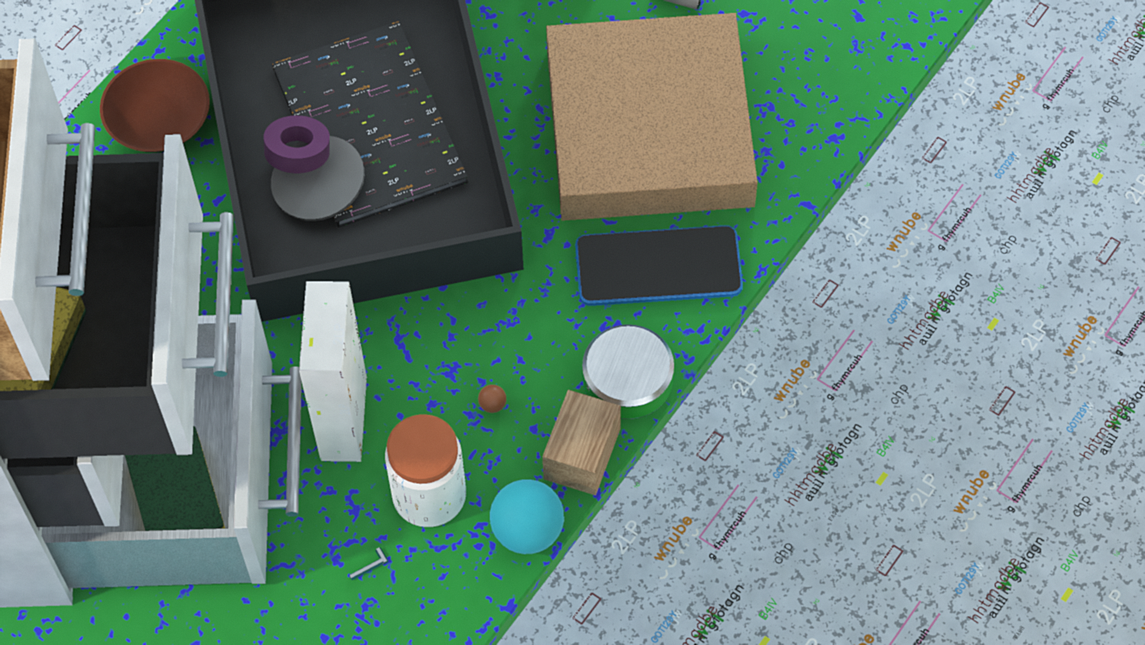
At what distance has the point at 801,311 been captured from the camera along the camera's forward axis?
3.378 metres

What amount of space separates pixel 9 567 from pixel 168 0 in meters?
1.600

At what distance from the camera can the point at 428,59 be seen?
252.2 cm

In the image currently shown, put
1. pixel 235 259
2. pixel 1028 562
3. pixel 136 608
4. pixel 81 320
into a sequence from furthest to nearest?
pixel 1028 562
pixel 235 259
pixel 136 608
pixel 81 320

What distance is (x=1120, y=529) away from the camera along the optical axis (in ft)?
10.588

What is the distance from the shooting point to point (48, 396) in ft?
6.288

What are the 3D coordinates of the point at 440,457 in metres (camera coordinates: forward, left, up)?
(2.203, 0.116, -0.118)

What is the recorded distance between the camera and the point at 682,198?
2417mm

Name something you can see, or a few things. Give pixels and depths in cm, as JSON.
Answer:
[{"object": "sponge", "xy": [175, 490], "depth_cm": 226.9}, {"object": "hex key", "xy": [371, 566], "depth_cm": 226.8}]

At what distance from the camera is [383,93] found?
2.490 metres

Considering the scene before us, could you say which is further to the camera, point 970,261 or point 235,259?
point 970,261

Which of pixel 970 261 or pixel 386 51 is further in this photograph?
pixel 970 261

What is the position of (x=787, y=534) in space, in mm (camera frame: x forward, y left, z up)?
(3229, -276, -272)

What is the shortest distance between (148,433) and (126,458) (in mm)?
320

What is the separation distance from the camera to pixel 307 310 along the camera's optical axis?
2.182 m

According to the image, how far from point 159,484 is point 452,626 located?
0.970ft

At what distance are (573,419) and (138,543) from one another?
406 mm

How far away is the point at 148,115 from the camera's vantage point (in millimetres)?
2494
